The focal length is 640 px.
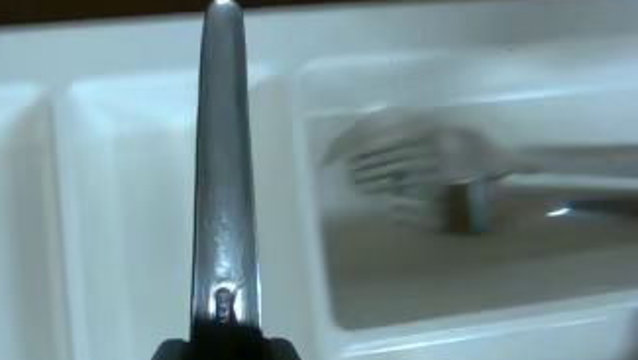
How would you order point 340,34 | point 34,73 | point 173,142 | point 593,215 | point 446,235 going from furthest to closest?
1. point 593,215
2. point 446,235
3. point 173,142
4. point 340,34
5. point 34,73

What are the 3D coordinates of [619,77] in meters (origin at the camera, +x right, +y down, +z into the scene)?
(0.137, -0.048, 0.313)

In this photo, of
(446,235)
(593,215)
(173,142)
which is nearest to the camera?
(173,142)

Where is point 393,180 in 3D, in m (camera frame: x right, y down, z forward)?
(0.030, 0.000, 0.277)

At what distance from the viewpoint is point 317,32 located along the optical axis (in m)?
0.237

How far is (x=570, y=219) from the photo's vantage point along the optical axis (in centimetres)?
30.3

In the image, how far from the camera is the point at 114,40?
0.718 ft

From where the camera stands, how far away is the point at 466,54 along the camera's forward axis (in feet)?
0.838

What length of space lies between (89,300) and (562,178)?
21.1 centimetres

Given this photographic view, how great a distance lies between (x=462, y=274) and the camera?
284mm

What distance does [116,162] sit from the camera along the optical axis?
0.257 m

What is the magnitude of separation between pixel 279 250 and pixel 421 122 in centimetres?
8.8

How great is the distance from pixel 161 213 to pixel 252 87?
0.068 m

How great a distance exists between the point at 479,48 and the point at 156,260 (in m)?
0.153

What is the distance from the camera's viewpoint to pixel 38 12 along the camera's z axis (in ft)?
0.847

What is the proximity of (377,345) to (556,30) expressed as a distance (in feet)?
0.458

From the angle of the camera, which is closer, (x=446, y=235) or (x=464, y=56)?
(x=464, y=56)

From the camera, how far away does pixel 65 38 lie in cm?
21.5

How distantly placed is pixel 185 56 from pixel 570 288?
17.4 centimetres

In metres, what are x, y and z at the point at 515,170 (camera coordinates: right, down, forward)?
(0.084, -0.005, 0.293)

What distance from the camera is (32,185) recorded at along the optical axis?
249 mm

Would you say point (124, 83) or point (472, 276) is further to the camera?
point (472, 276)
